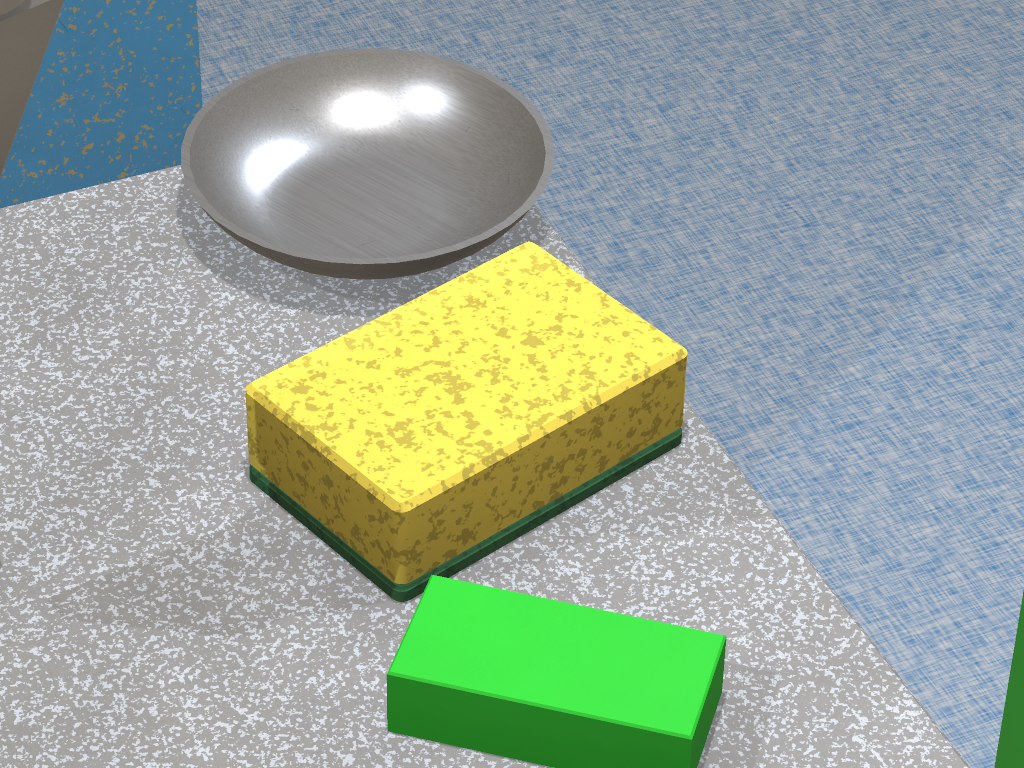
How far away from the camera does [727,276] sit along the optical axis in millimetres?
2443

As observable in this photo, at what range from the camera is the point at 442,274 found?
1024mm

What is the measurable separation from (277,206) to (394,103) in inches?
2.45

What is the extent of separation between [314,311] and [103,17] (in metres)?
0.44

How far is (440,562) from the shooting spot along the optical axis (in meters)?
0.90

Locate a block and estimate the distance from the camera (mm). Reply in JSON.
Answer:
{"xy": [553, 680], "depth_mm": 845}

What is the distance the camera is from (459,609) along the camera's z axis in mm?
866

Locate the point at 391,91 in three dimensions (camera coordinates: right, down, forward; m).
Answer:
(-0.042, -0.101, 1.077)

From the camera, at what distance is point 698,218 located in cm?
250.2

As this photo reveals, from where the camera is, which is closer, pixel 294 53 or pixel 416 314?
pixel 416 314

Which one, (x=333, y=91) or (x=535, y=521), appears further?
(x=333, y=91)

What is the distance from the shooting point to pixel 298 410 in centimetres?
91.0

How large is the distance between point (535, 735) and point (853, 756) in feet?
0.29

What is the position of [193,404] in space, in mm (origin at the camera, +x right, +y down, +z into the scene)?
(-99, 6, 970)

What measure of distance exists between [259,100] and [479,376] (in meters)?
0.19

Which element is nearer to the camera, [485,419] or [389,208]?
[485,419]

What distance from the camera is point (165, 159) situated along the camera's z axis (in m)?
1.47

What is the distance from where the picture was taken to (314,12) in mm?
2729
